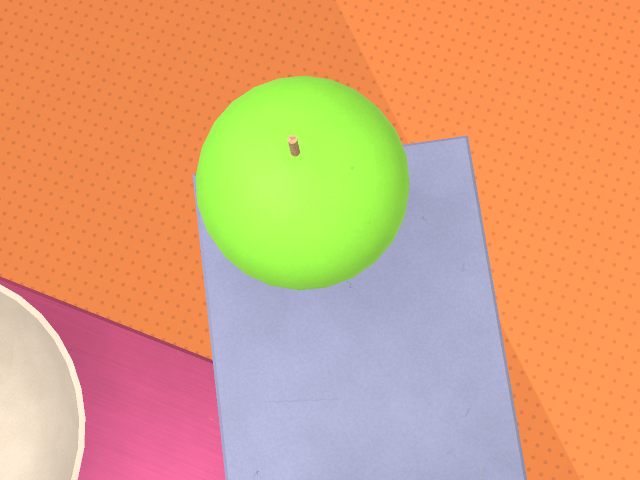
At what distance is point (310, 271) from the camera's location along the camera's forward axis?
32.8cm

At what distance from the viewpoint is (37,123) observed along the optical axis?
1.609 meters

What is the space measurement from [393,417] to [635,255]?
122.3 centimetres

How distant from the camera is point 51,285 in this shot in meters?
1.552

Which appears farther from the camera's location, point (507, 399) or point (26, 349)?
point (26, 349)

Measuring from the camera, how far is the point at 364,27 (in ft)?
5.307

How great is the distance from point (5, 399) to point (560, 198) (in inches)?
41.28

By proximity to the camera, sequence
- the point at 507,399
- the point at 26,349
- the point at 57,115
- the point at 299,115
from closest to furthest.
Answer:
the point at 299,115 < the point at 507,399 < the point at 26,349 < the point at 57,115

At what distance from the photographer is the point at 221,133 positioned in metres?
0.330

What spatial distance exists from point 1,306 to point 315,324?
280 millimetres

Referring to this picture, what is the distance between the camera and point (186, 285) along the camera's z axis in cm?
154.2

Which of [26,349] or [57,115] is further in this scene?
[57,115]

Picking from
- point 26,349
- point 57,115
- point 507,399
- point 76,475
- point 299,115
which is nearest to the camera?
point 299,115

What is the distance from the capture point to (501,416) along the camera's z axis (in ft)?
1.160

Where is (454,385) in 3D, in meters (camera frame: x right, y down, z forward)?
(0.040, 0.043, 0.357)

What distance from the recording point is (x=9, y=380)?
24.27 inches

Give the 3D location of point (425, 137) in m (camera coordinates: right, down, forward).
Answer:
(0.138, -0.134, 1.574)

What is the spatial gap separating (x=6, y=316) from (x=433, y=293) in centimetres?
30.4

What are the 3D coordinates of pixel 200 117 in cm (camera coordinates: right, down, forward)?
(-15.9, -16.3, 159.8)

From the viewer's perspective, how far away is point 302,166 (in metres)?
0.317

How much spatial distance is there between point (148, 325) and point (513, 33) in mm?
617

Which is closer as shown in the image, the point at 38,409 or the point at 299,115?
the point at 299,115

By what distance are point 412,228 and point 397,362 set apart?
0.137 feet
